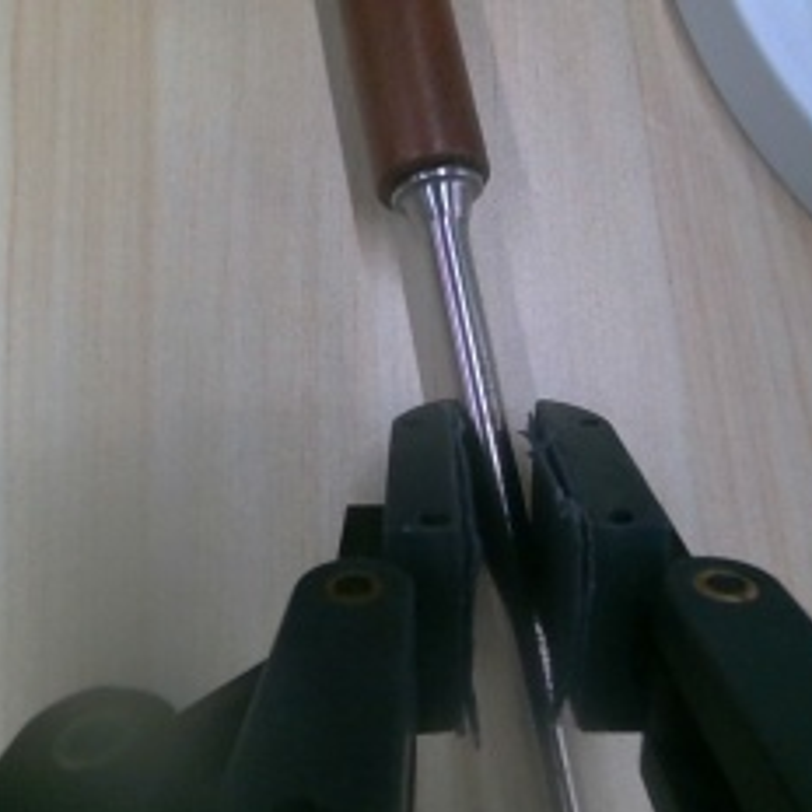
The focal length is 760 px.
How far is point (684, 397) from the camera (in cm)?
11.7
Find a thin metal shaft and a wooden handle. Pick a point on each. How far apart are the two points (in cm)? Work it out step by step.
Thin metal shaft: pixel (439, 194), depth ≈ 9.5 cm
Wooden handle: pixel (418, 106), depth ≈ 9.4 cm
Offset in the image plane ≈ 1.1 cm
Depth offset = 9.5 - 9.4 = 0.1 cm
Distance = √(offset in the image plane² + depth offset²) = √(1.1² + 0.1²) = 1.1 cm
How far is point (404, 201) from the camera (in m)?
0.100
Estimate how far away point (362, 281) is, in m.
0.118
